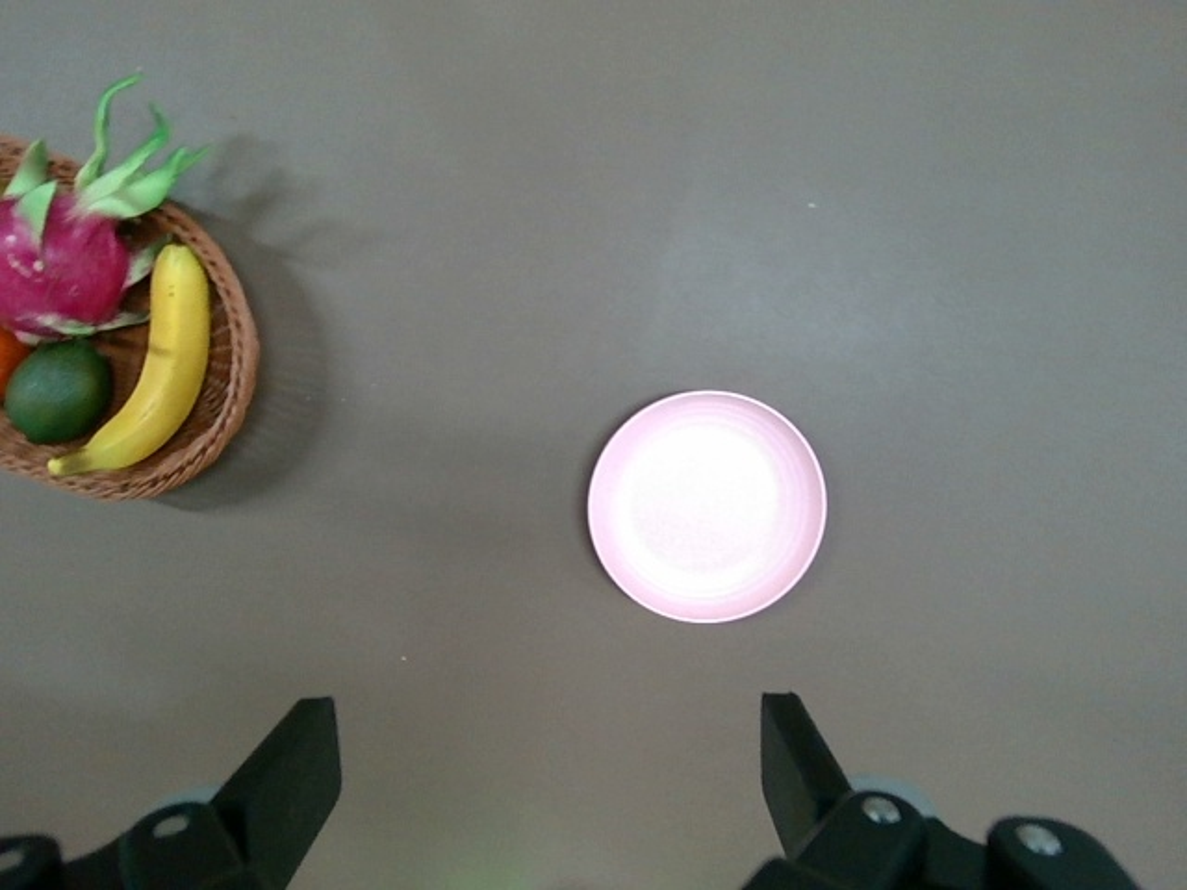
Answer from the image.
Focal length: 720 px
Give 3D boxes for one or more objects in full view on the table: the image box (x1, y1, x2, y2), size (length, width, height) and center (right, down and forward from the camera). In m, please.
1. pink plate: [588, 391, 827, 623], [0.193, 0.191, 0.019], [0.095, 0.053, 0.608] m

